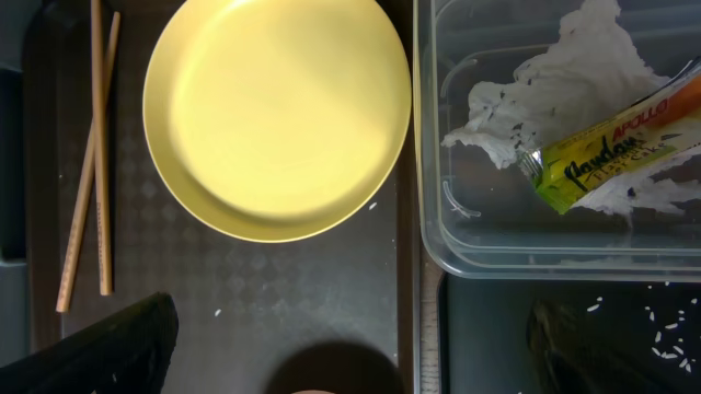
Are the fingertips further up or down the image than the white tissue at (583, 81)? Down
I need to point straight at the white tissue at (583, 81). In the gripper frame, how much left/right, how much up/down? 13.4 cm to the right; 4.7 cm up
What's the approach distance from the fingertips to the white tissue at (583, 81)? About 14.1 cm
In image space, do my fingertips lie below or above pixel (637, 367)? Above
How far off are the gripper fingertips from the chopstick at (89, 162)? About 27.5 cm
